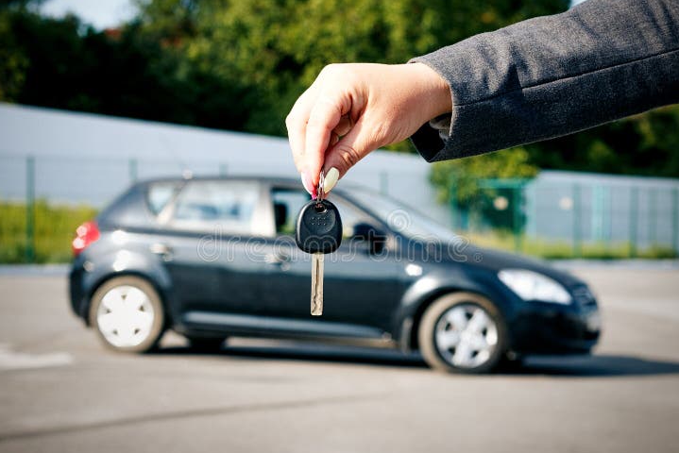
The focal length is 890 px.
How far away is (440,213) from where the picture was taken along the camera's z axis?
81.7 ft

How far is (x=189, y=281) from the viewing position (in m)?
7.80

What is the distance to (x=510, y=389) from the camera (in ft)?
21.7

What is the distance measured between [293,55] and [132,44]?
6809 millimetres

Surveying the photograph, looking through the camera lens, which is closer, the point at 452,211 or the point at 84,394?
the point at 84,394

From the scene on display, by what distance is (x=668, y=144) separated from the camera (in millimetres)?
41593

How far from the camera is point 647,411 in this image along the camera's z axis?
5882mm

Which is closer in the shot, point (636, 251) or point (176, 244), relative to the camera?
point (176, 244)

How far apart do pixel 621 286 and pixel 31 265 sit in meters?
12.6

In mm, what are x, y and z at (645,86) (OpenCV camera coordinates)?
(496, -227, 1438)

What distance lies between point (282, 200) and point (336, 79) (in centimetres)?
659

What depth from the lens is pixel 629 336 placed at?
987 centimetres

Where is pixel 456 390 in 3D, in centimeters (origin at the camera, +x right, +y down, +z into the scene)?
(87, 122, 657)

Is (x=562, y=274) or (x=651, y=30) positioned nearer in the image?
(x=651, y=30)

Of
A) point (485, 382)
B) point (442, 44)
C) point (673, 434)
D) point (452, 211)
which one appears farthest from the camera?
point (442, 44)

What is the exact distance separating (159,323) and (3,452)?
129 inches

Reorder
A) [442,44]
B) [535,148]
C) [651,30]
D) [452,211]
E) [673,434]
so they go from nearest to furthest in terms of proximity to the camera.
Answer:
[651,30] → [673,434] → [452,211] → [442,44] → [535,148]

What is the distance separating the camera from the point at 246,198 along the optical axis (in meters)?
8.05

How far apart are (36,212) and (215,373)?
14401 mm

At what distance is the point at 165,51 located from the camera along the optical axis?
40.5m

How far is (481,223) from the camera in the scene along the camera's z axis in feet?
81.6

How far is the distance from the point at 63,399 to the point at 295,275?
2.28 metres

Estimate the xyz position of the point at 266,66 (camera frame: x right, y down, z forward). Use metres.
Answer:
(-3.09, -6.80, 37.66)
